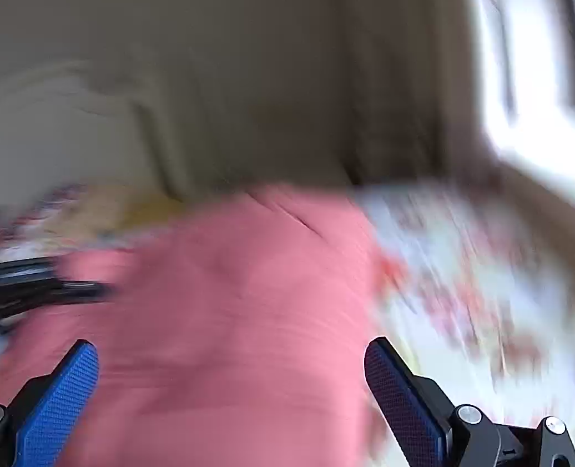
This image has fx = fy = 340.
- the surface at x=50, y=99 → the surface at x=225, y=76 length: 0.716 meters.
- camera range to the surface at x=40, y=444: 0.055 meters.
- the surface at x=214, y=100 range from camera: 1.116 meters.
- estimated depth of the surface at x=50, y=99: 1.039 meters.
- 3D distance between the surface at x=44, y=200 and the surface at x=40, y=444: 1.299 meters.
- the surface at x=225, y=76 camera range: 1.076 meters.
- the surface at x=285, y=88 / the surface at x=171, y=194 distance: 0.575 meters.
- the surface at x=44, y=200 depth from viewpoint: 1.032 meters.
